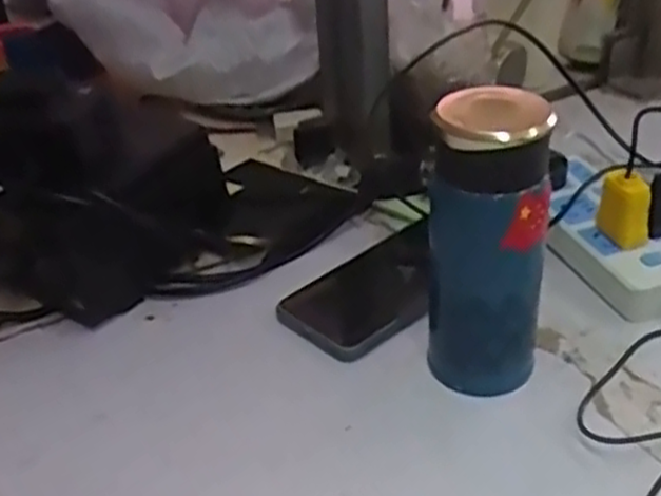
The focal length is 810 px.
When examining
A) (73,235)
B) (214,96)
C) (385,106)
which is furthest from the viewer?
(214,96)

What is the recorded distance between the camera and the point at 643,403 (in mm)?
455

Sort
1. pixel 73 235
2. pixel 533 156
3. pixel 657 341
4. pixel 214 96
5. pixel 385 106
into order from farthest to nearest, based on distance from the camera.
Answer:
pixel 214 96 > pixel 385 106 > pixel 73 235 > pixel 657 341 > pixel 533 156

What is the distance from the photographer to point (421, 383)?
47.3 centimetres

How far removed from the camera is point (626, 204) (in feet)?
1.72

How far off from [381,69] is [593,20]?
29.6cm

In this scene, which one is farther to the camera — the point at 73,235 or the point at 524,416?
the point at 73,235

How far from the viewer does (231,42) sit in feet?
2.60

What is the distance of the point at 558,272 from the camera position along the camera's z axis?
0.53 meters

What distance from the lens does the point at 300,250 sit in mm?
594

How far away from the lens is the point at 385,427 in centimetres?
45.3

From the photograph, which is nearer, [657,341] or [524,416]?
[524,416]

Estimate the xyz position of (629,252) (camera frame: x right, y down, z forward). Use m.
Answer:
(0.199, 0.003, 0.527)

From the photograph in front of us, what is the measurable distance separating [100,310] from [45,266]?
7.2 cm

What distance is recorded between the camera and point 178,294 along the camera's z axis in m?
0.56

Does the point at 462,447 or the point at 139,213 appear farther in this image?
the point at 139,213

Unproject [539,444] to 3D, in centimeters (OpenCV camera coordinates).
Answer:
(11.3, 10.6, 43.1)

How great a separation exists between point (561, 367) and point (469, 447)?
0.287ft

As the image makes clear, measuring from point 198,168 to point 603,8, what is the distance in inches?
18.82

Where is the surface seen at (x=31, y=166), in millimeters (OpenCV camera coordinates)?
(-188, -51, 512)

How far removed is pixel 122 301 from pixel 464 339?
243mm

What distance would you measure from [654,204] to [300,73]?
355mm

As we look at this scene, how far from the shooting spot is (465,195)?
0.41 m
